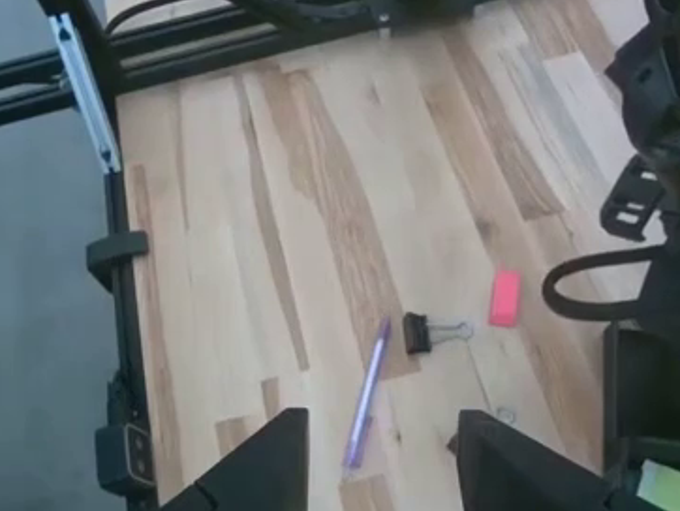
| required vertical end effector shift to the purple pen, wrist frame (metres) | down by 0.201 |
